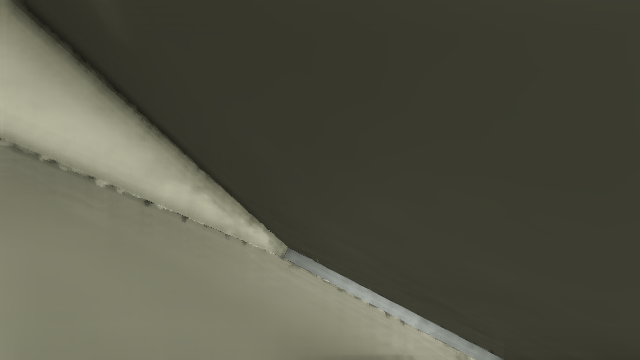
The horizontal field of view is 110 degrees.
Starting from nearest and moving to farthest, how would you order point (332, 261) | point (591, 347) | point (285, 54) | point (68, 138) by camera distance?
point (285, 54), point (68, 138), point (591, 347), point (332, 261)

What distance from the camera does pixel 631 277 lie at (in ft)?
0.412

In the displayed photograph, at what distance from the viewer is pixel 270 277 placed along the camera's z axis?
0.780 feet

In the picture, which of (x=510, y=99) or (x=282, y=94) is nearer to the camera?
(x=510, y=99)

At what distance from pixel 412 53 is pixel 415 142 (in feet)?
0.151

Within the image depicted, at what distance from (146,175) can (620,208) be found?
1.556 ft

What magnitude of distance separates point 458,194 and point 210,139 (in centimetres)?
25.2

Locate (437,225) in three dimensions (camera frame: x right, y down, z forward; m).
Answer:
(0.095, 0.037, 0.183)

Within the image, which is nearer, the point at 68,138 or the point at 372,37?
the point at 372,37

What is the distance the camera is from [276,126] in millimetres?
162

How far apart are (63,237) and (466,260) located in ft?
0.912

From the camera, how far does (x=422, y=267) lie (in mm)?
334

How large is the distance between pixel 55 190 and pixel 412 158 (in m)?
0.199

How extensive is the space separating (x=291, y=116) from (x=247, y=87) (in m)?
0.031

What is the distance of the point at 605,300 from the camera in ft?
0.534

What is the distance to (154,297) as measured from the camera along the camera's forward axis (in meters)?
0.064

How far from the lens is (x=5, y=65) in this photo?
187mm

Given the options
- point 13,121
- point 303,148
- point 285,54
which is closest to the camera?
point 285,54

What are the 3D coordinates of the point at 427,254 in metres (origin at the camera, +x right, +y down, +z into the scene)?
(0.126, 0.087, 0.265)

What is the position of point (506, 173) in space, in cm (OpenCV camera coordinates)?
(8.4, -0.3, 10.1)

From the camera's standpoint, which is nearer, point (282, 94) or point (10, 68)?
point (282, 94)

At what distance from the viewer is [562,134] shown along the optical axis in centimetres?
7.5

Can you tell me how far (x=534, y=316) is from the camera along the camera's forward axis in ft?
0.939
